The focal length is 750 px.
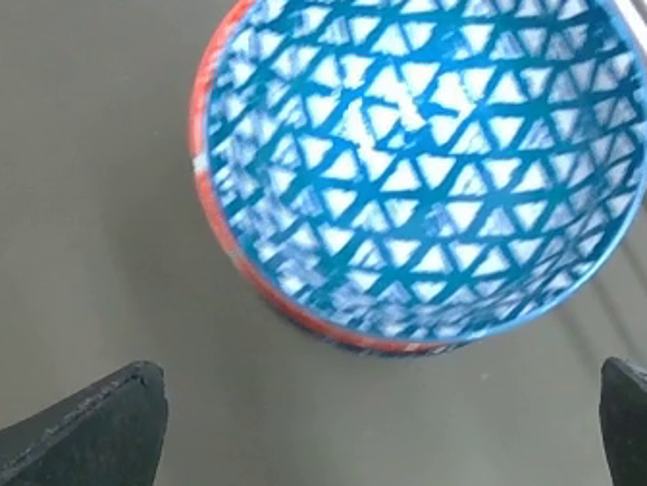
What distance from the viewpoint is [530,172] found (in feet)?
0.738

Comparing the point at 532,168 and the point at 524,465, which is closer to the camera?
the point at 532,168

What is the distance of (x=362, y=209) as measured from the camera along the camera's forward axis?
23.4cm

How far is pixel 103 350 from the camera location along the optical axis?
0.317 m

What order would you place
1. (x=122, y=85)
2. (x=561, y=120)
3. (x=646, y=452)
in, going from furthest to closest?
(x=122, y=85), (x=561, y=120), (x=646, y=452)

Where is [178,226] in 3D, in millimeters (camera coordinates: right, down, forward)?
(-62, -7, 327)

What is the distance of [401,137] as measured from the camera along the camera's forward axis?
0.777 feet

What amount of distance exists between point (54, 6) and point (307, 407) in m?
0.221

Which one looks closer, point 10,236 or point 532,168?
point 532,168

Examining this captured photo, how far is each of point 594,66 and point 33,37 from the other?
0.264 m

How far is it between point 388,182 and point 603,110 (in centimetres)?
6.7

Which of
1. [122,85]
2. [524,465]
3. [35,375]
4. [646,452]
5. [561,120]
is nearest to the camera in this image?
[646,452]

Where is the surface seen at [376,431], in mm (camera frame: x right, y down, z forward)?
(21, 74, 294)

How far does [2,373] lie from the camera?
12.60 inches

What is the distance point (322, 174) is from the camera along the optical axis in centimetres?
23.4

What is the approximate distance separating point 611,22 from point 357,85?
0.252 feet

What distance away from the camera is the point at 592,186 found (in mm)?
206

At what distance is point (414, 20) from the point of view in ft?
0.752

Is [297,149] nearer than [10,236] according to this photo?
Yes

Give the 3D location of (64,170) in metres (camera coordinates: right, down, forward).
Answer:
(-0.113, -0.031, 0.341)

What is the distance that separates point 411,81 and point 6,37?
0.219 metres

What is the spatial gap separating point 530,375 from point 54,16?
269 mm

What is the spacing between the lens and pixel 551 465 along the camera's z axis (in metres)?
0.282
